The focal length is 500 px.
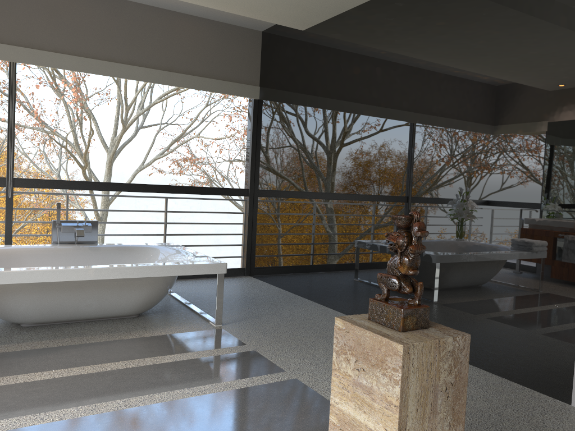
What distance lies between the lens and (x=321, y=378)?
2970mm

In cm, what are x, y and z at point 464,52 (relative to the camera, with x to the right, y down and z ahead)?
(122, -109, 344)

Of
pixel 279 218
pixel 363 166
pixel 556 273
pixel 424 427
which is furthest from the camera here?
pixel 279 218

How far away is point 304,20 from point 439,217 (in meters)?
2.52

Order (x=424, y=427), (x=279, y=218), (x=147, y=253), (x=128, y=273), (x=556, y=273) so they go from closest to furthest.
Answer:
(x=424, y=427) → (x=556, y=273) → (x=128, y=273) → (x=147, y=253) → (x=279, y=218)

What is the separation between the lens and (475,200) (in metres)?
3.34

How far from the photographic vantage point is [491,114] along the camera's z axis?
128 inches

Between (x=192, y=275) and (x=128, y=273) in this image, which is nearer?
(x=128, y=273)

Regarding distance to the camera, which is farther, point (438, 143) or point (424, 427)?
point (438, 143)

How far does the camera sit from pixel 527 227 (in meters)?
3.01

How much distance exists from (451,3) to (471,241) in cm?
170

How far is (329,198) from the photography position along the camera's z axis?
477cm

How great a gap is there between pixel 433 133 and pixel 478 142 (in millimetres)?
416

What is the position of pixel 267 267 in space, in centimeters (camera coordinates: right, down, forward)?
(-23, 66, 581)

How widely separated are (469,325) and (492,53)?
5.93 feet

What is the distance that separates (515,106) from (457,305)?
1372 mm

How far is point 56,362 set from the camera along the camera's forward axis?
3.01m

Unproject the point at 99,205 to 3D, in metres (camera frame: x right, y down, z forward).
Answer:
(-2.54, -0.07, 6.75)

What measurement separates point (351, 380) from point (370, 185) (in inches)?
111

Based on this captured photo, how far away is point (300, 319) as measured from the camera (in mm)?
4272

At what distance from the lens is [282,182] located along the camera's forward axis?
554 centimetres

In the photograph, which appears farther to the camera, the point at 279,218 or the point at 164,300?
the point at 279,218

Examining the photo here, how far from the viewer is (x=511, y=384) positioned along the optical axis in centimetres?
304
